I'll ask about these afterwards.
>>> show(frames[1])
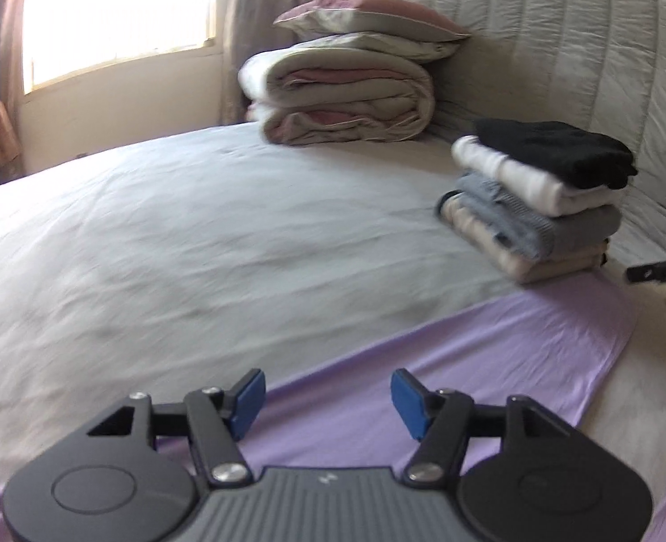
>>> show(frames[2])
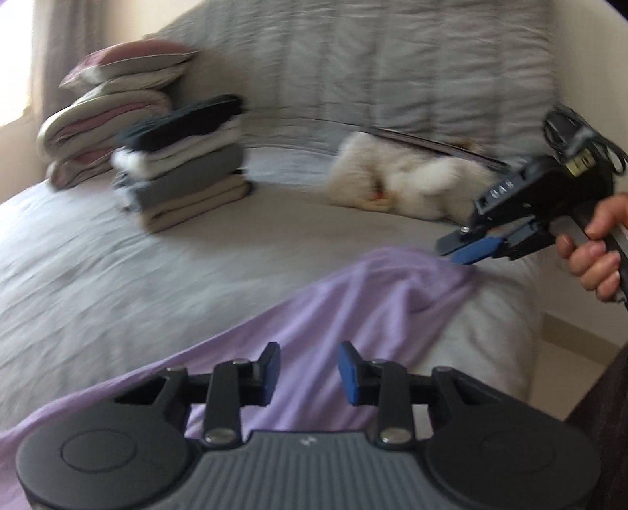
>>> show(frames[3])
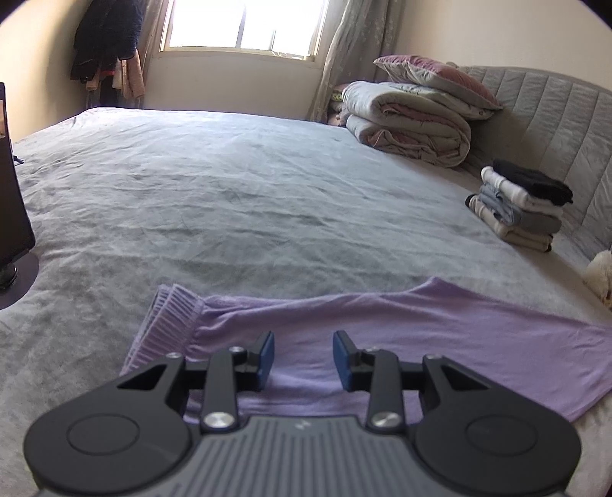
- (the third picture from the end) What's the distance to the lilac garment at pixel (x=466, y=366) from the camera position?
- 21.5 centimeters
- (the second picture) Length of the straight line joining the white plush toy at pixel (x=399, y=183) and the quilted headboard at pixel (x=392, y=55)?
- 36.6 centimeters
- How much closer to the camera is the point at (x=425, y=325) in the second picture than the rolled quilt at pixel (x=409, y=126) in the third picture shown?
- 76.7 centimeters
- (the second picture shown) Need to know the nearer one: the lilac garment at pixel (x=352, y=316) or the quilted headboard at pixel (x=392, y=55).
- the lilac garment
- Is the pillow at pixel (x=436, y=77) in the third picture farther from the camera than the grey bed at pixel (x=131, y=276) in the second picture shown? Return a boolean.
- true
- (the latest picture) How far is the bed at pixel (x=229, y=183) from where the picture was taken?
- 41.0 centimeters
